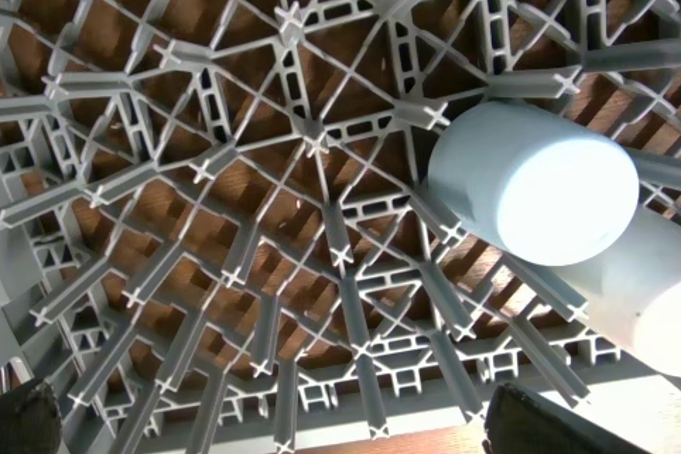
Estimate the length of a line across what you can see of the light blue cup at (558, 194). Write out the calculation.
Physical span ≈ 9.6 cm
Edges: (439, 139), (627, 227)
Span in the image = sqrt((627 - 439)^2 + (227 - 139)^2) = 208 px
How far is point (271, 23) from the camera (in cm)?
25.5
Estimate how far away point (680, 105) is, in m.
0.261
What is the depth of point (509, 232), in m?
0.191
